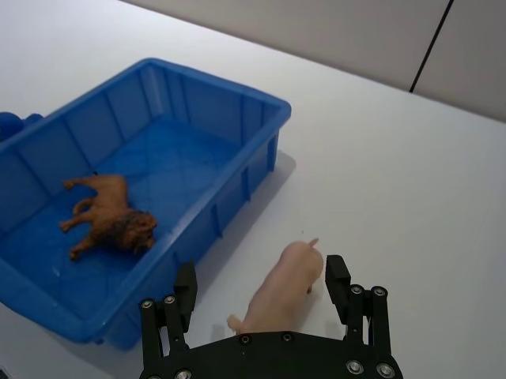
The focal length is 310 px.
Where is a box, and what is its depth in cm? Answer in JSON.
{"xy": [261, 106], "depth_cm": 29.4}
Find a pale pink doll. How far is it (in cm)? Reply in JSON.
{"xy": [282, 285], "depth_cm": 19.6}
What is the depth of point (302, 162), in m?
0.337
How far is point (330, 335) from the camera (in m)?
0.220
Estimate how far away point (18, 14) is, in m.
0.570
